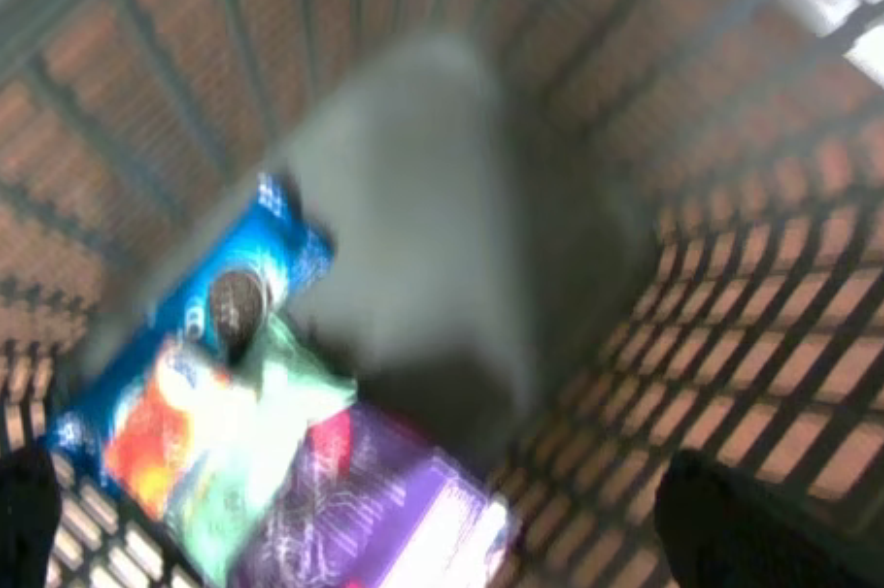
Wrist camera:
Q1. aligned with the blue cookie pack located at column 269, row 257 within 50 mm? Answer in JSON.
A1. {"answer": false}

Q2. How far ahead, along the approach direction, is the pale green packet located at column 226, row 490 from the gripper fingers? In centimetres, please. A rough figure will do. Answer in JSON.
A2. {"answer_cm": 17}

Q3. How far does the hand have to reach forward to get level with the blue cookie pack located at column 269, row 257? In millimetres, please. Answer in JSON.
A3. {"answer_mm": 258}

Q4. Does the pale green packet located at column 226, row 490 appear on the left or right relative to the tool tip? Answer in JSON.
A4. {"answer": "left"}

